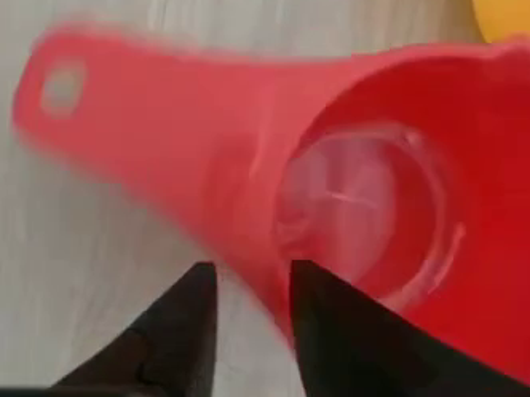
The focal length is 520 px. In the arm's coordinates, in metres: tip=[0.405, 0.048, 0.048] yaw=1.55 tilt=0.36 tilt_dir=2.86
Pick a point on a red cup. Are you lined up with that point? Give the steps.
Red cup: at (437, 206)
Spot straight below the gripper: (220, 252)
Error right in the picture ≈ 0.057 m
Error up in the picture ≈ 0.015 m
Picture right, in the arm's axes = (cos(yaw), sin(yaw)) = (cos(1.55), sin(1.55)) = (0.021, 1.000)
Picture up, in the arm's axes = (-sin(yaw), cos(yaw)) = (-1.000, 0.021)
Move = error right * picture right + error up * picture up = 0.057 * (0.021, 1.000) + 0.015 * (-1.000, 0.021) = (-0.014, 0.057) m
Goal = tip + move = (0.405, 0.048) + (-0.014, 0.057) = (0.391, 0.105) m
Distance to move = sqrt((-0.014)^2 + 0.057^2) = 0.059 m
Lined up (within 0.02 m)? 0.059 >= 0.02, so no
